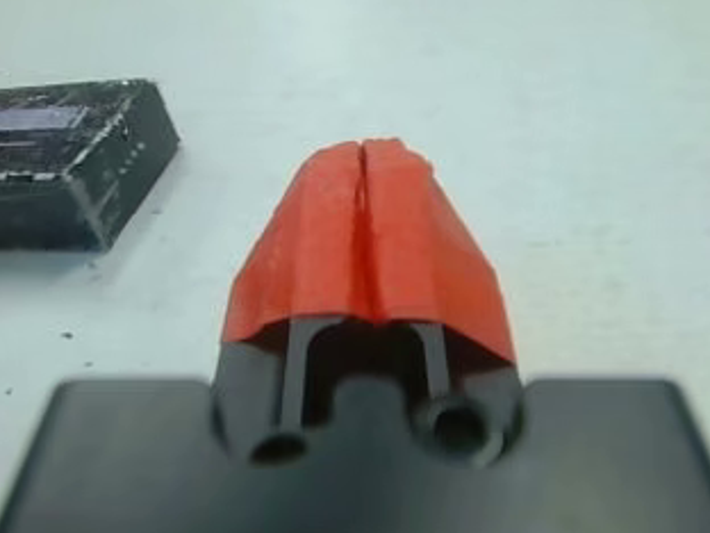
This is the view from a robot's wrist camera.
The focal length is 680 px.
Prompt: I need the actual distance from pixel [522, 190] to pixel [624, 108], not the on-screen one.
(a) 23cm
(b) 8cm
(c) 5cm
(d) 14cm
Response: c

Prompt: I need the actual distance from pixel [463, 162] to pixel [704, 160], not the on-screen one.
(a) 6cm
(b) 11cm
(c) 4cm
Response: a

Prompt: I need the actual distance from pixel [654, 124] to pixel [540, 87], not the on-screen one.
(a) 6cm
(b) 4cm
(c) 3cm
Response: b

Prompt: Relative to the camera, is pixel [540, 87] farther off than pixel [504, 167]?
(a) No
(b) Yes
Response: b

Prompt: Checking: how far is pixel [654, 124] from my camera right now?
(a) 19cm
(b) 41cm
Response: a

